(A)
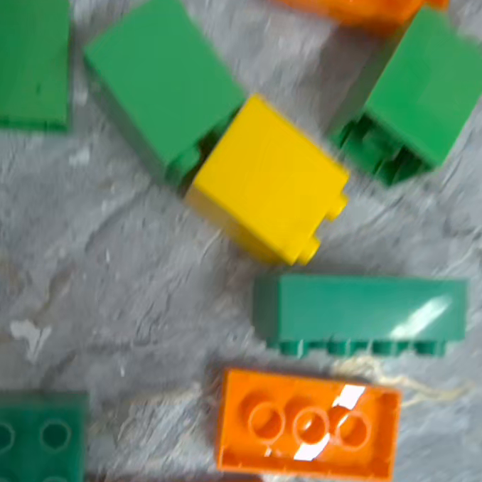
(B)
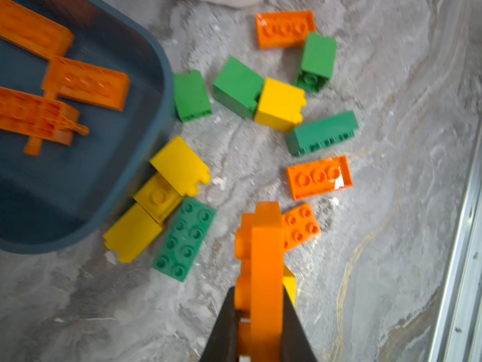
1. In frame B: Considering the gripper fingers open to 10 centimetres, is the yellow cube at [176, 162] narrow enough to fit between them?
Yes.
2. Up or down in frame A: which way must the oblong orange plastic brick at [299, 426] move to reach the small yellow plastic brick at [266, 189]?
Up.
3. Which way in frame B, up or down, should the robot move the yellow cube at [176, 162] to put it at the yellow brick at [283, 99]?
Up.
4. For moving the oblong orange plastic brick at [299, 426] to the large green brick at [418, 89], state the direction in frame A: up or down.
Up.
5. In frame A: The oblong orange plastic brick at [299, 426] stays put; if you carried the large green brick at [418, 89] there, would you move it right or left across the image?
Left.
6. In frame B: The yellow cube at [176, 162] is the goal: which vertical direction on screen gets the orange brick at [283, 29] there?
Down.
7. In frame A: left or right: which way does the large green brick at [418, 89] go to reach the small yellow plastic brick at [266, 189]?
Left.
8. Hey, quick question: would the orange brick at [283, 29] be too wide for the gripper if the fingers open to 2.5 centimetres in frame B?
Yes.
